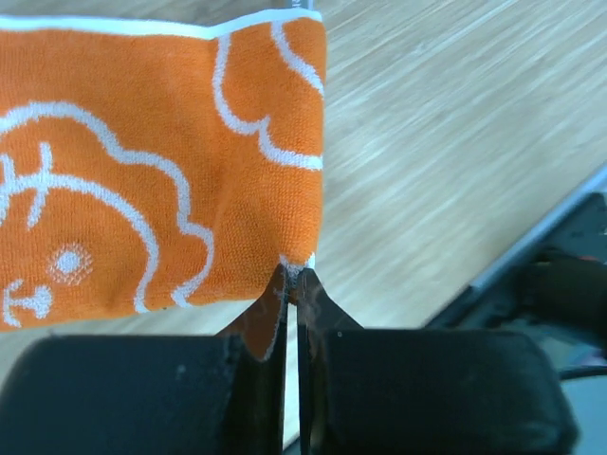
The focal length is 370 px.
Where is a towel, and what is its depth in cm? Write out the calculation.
Position in the image: (161, 142)
Edge pixels: (158, 21), (166, 306)
Size in pixels = √((166 - 158)² + (306 - 21)²) = 285 px
Physical size ≈ 13.0 cm
Distance from the camera = focal length · physical size / size in pixels = 370 · 13.0 / 285 = 16.9 cm
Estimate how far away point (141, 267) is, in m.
0.172
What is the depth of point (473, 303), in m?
0.289
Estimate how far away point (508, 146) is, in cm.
28.3
